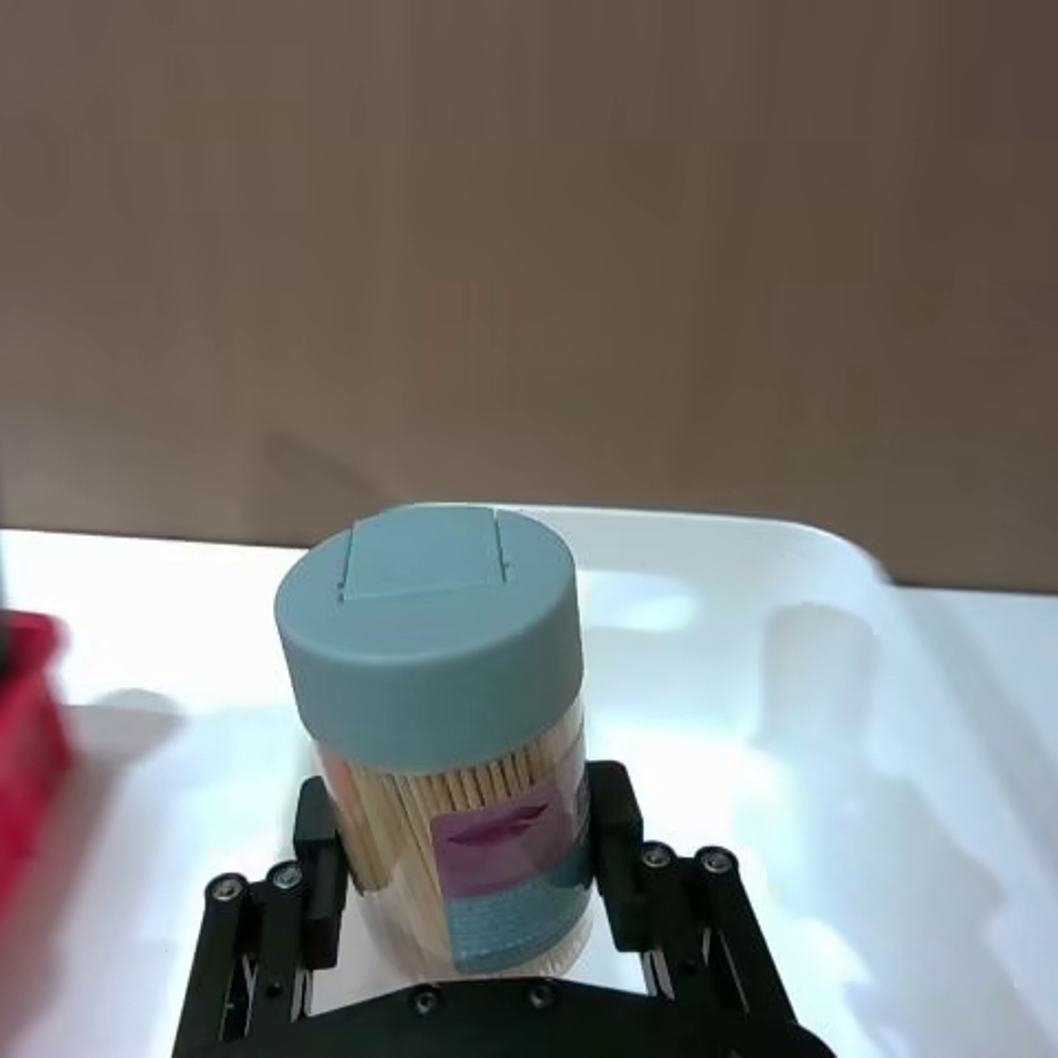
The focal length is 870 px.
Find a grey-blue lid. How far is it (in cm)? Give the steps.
Location: (428, 622)
Opposite edges: (286, 651), (577, 624)
Apparent size = √((577 - 286)² + (651 - 624)²) = 292 px
True size ≈ 4.2 cm
Depth = focal length × true size / apparent size = 870 × 4.2 / 292 = 12.5 cm
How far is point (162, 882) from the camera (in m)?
0.348
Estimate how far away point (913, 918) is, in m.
0.268
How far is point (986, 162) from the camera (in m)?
0.372
